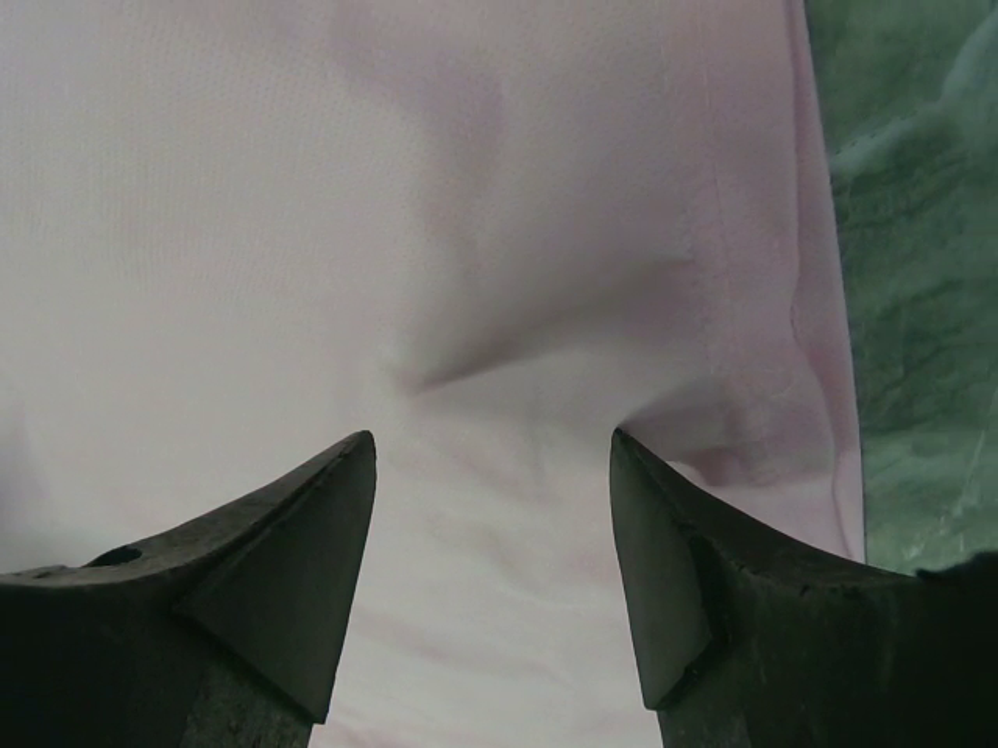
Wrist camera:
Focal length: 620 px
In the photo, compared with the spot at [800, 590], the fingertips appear higher.
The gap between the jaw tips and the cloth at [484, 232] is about 2.0 inches.
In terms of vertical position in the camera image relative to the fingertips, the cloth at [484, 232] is further up.
